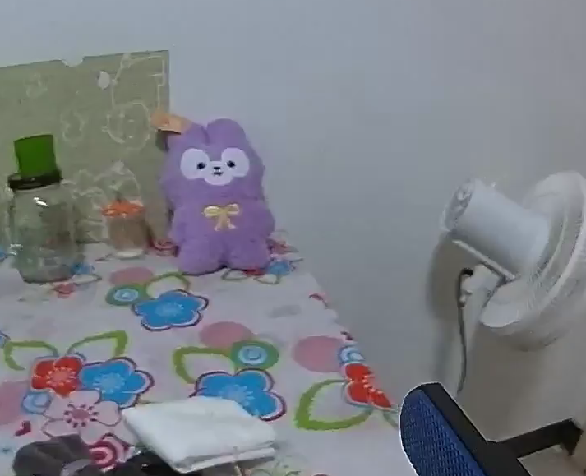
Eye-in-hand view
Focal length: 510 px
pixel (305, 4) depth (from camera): 0.71 m
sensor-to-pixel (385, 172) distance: 0.83 m
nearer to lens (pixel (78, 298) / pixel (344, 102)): pixel (78, 298)
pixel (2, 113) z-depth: 0.64 m
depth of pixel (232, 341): 0.49 m
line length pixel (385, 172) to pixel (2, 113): 0.61 m
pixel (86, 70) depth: 0.66 m
